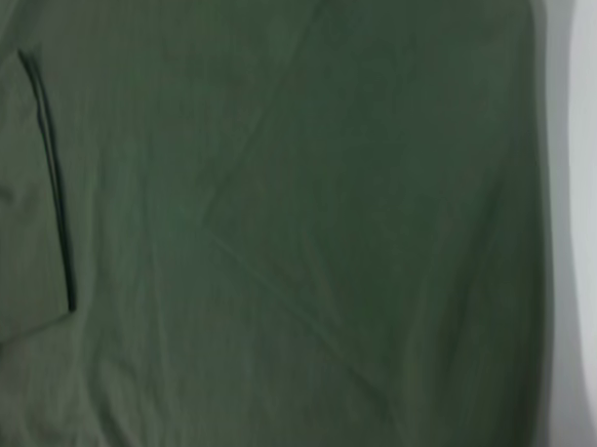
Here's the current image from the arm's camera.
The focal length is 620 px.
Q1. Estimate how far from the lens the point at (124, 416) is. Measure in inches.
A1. Estimated at 12.3 in.

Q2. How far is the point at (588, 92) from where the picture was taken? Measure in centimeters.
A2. 19.1 cm from the camera.

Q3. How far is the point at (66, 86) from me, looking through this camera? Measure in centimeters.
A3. Close to 38.7 cm.

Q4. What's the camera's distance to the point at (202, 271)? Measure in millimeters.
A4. Close to 289 mm.

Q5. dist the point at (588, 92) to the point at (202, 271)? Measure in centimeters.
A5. Straight line: 17.7 cm.

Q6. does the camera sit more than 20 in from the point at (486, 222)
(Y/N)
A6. N

